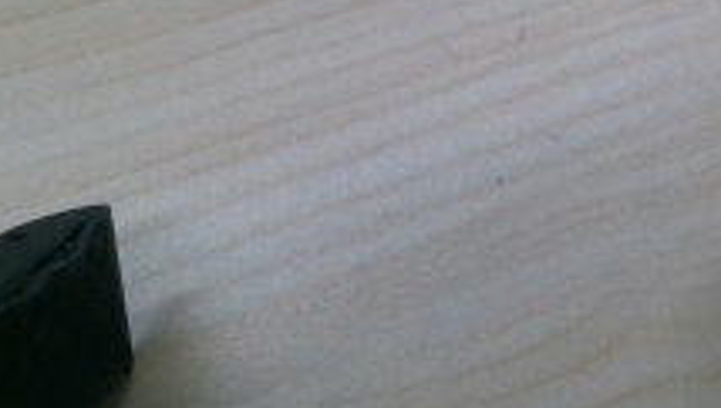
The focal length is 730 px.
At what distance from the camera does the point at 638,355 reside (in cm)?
9.4

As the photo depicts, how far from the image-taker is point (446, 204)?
0.106 metres

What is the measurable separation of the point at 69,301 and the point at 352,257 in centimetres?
3.9

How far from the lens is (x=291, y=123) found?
114mm

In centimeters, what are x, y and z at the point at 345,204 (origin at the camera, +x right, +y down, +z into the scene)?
(-0.2, 0.0, 10.7)

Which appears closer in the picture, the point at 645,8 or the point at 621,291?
the point at 621,291

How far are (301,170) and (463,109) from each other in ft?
0.087

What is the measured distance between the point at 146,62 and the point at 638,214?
8.1 cm

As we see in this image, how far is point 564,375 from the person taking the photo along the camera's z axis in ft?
0.308

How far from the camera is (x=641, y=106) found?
0.111 metres

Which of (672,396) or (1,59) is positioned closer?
(672,396)

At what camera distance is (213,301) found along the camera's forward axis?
0.102 m

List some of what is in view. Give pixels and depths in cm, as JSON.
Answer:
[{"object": "pale wooden table", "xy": [409, 45], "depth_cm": 11.9}]

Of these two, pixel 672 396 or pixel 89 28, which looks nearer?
pixel 672 396

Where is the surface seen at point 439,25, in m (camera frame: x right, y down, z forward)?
(0.013, -0.030, 0.120)

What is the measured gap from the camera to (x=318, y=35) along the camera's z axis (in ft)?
0.398

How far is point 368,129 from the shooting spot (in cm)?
11.3

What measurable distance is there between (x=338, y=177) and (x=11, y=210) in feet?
0.158
